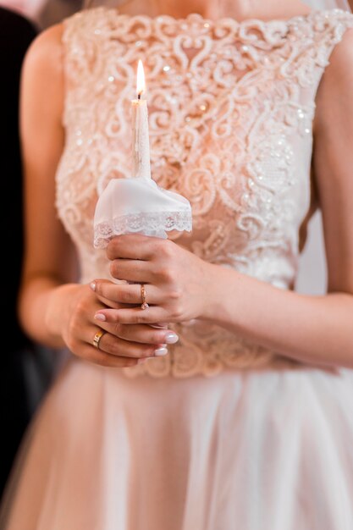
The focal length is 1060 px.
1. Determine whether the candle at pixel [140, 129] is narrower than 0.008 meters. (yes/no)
No
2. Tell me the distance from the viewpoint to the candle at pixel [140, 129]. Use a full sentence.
From the viewpoint of this photo, the candle at pixel [140, 129] is 1324 millimeters away.
